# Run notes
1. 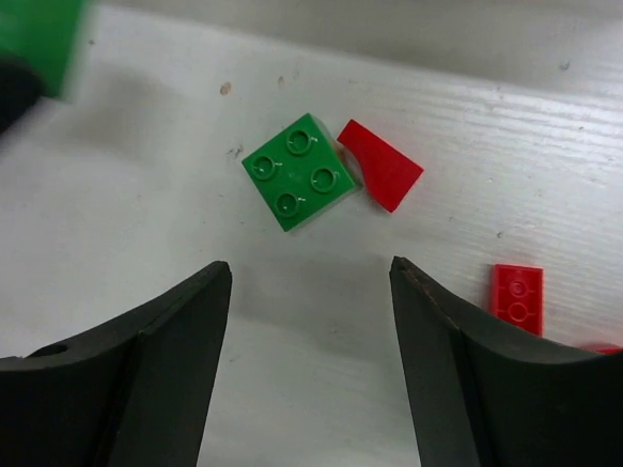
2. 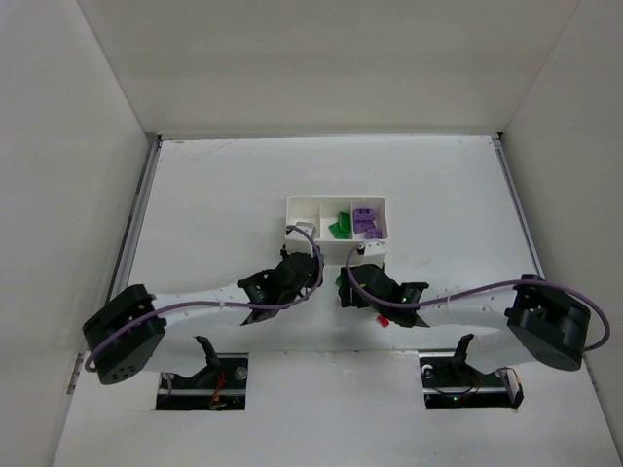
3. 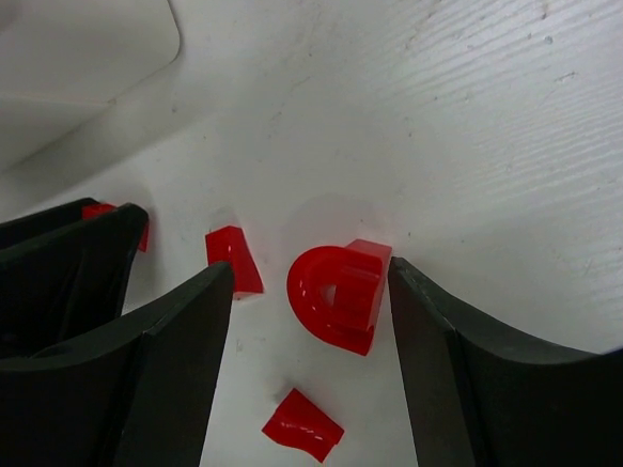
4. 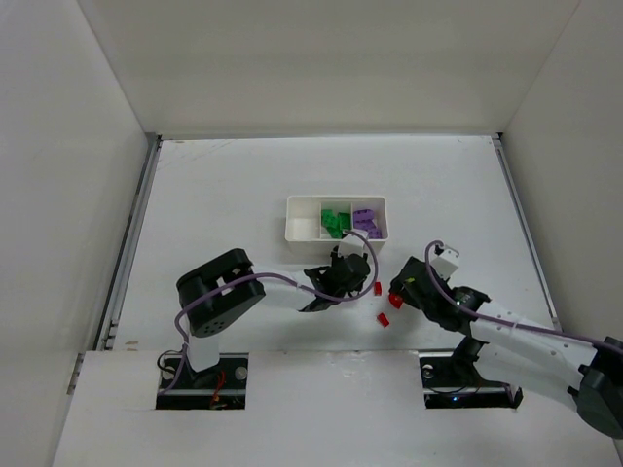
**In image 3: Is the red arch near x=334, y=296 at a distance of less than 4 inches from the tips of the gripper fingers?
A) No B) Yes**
B

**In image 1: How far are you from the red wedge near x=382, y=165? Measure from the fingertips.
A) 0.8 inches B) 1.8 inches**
B

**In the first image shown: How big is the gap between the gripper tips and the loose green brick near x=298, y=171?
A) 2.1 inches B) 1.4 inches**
B

